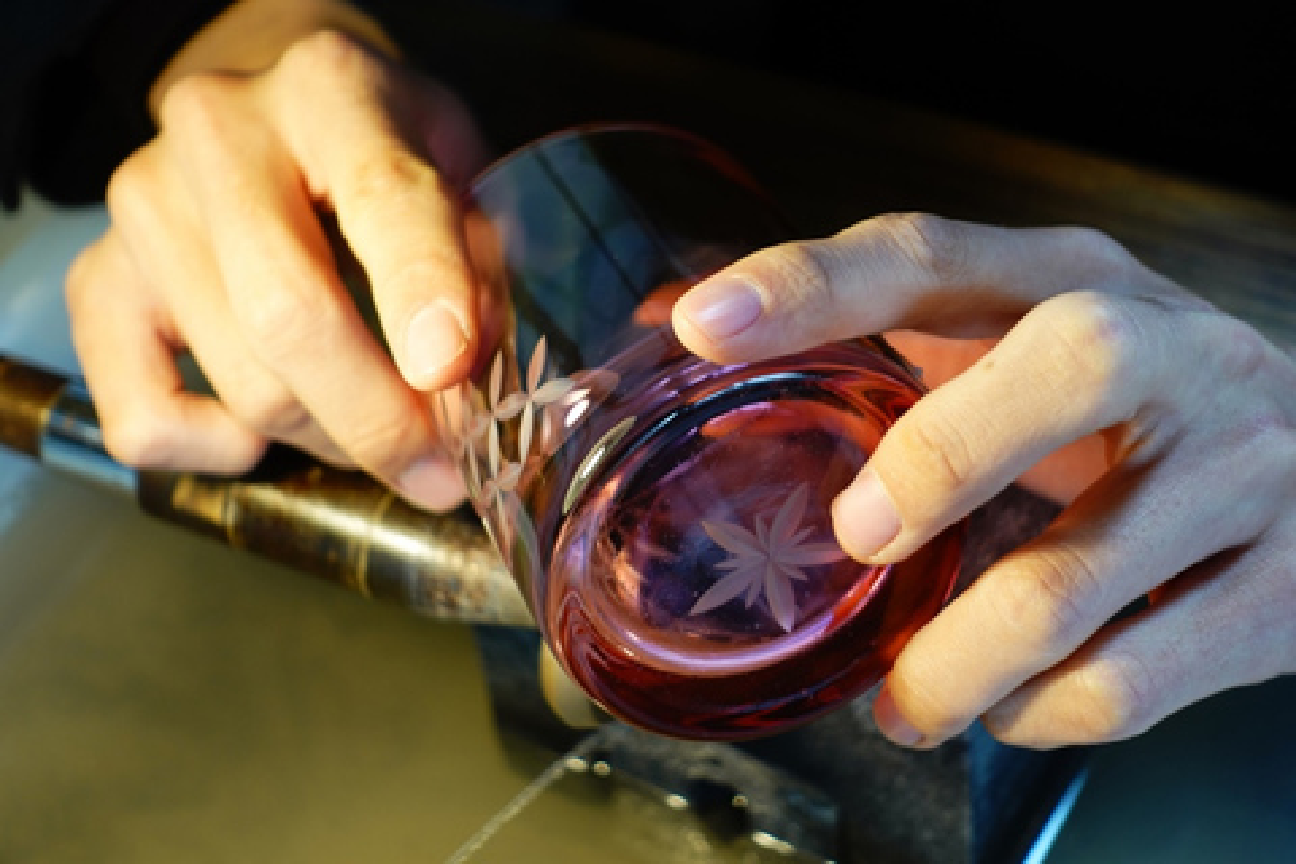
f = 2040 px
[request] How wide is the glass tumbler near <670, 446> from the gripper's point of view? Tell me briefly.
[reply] Probably around 0.074 m.
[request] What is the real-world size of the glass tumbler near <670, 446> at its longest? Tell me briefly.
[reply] Approximately 0.105 m.
